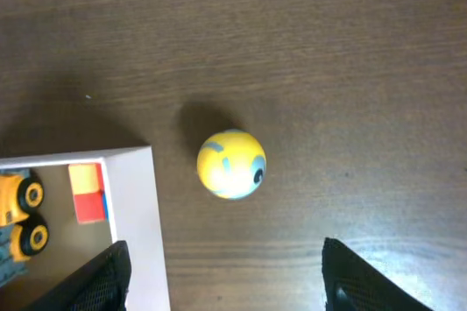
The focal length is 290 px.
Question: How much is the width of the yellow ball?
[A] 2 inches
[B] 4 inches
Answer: [A] 2 inches

